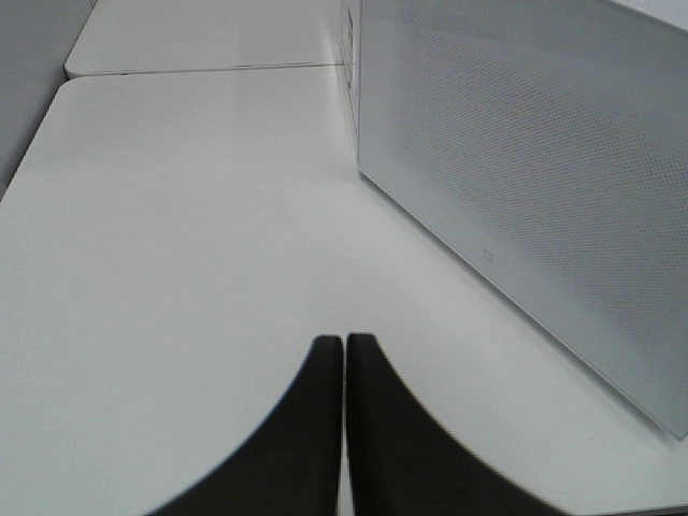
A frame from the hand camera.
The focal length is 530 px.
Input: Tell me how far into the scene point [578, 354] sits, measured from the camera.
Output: 0.396 meters
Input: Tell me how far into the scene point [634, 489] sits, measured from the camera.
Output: 0.341 meters
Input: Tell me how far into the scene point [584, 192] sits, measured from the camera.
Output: 0.325 meters
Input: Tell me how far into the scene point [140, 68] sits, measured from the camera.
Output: 0.702 meters
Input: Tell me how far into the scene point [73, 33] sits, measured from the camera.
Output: 0.754 meters
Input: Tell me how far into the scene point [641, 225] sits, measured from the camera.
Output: 0.302 meters
